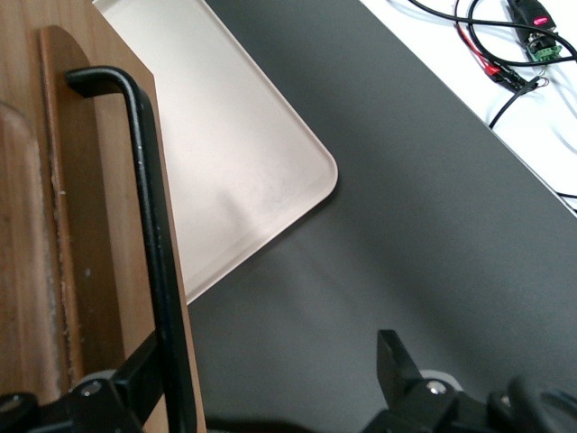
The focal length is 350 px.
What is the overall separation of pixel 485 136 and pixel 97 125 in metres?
0.399

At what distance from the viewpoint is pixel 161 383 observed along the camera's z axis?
5.05 inches

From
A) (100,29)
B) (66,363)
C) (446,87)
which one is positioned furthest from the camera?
(446,87)

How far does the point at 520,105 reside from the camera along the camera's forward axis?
40.4 cm

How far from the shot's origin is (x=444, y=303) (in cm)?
38.2

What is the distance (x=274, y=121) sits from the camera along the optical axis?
1.373 feet

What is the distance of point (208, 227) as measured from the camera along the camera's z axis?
40.9cm

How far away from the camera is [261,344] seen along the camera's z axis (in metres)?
0.391

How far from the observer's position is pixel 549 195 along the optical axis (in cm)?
38.8

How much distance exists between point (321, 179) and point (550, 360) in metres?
0.315

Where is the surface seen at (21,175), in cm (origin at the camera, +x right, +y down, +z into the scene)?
(-9.6, -1.5, 12.2)

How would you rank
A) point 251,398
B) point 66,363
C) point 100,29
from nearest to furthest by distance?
point 66,363 < point 100,29 < point 251,398

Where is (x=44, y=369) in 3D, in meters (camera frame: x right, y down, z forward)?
(-0.083, 0.051, 0.115)

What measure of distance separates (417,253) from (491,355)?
134 mm

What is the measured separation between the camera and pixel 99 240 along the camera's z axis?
0.486ft

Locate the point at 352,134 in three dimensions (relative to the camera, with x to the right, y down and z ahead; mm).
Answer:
(70, -97, 411)

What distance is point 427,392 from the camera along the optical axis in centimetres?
9.3

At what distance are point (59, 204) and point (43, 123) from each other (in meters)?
0.031

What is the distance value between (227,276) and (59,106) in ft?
0.949

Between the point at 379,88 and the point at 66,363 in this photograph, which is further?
the point at 379,88

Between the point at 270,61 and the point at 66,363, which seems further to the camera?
the point at 270,61

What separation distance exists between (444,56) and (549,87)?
0.410ft
